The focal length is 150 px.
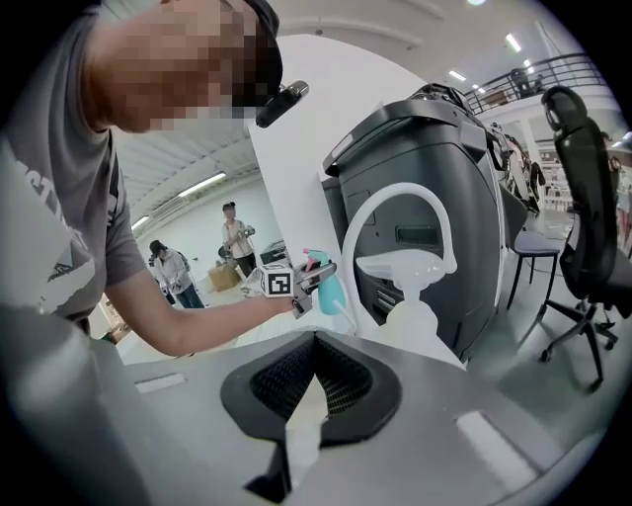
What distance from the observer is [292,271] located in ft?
1.104

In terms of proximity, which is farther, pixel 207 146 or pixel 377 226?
pixel 207 146

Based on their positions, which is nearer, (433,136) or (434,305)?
(433,136)

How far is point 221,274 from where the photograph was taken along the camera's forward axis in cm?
341.2

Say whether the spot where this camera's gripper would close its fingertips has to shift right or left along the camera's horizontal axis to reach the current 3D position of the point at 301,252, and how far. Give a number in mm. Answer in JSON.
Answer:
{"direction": "left", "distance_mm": 59}

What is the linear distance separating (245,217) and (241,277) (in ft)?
5.301

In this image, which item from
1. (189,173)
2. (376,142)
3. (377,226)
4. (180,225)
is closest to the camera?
(376,142)

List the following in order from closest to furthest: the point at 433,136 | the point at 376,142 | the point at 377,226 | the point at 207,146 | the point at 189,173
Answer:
the point at 433,136, the point at 376,142, the point at 377,226, the point at 207,146, the point at 189,173

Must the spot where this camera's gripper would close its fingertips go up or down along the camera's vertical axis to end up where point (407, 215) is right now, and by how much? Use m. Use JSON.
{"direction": "up", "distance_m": 0.155}

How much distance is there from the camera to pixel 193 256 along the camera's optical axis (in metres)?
3.703

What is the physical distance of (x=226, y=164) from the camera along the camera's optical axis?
8.548 ft

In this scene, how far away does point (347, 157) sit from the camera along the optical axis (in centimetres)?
45.5

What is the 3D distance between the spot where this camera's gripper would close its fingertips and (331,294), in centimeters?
31.3

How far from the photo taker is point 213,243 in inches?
147.16

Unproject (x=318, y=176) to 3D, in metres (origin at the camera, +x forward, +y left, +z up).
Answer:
(0.606, -0.009, 0.342)

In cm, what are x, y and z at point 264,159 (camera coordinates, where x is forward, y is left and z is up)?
(56.2, 22.4, 41.1)

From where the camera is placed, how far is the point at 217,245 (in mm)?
3774

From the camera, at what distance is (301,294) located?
35.9 cm

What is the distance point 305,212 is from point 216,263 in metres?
4.030

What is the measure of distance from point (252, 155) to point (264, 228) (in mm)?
1838

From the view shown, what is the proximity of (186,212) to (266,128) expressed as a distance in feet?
14.796

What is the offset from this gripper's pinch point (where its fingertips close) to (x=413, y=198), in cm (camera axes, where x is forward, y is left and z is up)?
(20.8, -24.2, 19.2)

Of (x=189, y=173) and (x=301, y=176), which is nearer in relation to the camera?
(x=301, y=176)

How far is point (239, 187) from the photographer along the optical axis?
349.5 centimetres

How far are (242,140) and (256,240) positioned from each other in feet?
8.033

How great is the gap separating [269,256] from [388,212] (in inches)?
62.05

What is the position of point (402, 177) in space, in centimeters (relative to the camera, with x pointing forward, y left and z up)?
(31.7, -21.3, 19.3)
